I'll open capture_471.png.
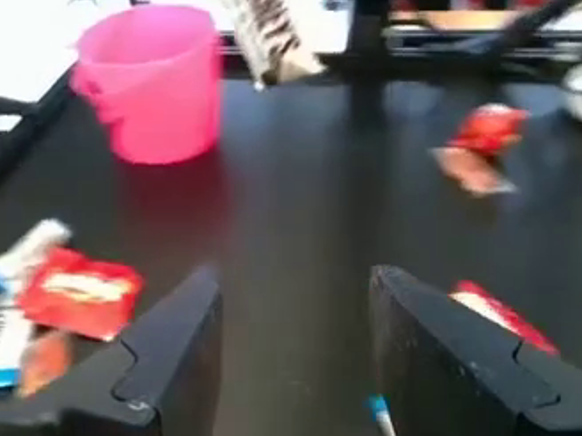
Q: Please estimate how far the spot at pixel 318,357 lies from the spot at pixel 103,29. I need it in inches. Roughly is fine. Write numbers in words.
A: Fifteen inches
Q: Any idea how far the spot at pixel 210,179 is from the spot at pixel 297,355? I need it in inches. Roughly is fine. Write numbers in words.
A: Eight inches
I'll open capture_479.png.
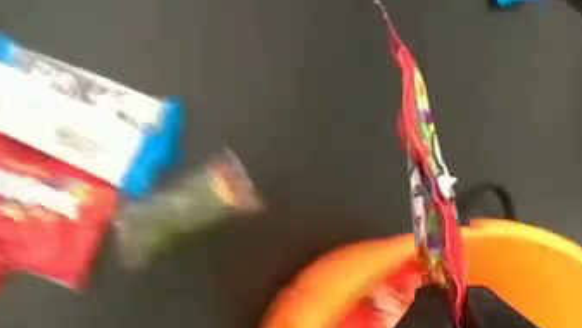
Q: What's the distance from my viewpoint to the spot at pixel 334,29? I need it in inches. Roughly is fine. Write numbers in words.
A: Thirteen inches
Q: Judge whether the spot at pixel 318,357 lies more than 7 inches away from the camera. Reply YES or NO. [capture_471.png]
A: YES
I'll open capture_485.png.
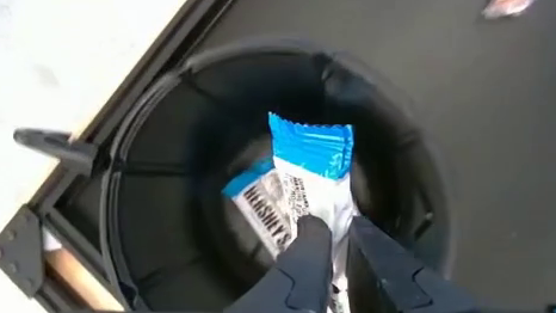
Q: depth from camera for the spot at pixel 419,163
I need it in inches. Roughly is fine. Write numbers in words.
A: Seven inches
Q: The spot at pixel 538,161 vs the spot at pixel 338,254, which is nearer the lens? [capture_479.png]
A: The spot at pixel 338,254
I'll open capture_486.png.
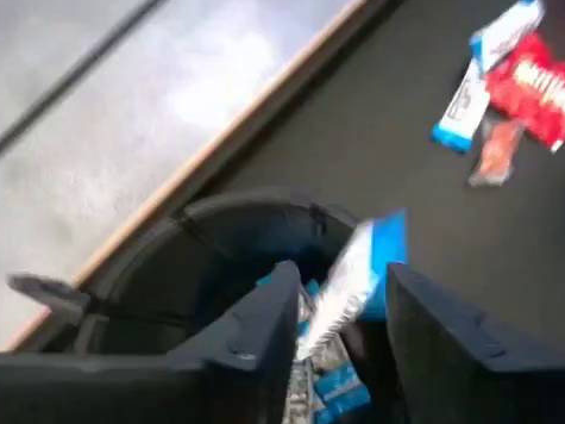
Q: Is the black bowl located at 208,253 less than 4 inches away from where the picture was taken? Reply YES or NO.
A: NO
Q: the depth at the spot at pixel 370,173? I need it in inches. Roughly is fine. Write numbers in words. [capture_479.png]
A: Thirteen inches
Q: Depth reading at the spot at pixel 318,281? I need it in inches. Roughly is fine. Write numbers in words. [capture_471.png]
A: Seventeen inches
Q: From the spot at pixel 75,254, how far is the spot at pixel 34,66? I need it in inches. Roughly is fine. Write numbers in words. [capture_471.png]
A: One hundred one inches
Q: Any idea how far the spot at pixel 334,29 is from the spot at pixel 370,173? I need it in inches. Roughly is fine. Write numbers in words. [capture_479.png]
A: Three inches
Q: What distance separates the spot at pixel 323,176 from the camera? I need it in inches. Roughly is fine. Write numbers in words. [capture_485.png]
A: Four inches
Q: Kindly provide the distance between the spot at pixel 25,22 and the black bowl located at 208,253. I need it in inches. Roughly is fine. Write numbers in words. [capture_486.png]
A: Seventy-eight inches
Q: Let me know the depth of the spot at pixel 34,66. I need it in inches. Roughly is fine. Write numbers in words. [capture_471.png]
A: One hundred four inches
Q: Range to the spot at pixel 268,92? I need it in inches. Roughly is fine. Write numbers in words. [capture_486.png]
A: Fourteen inches
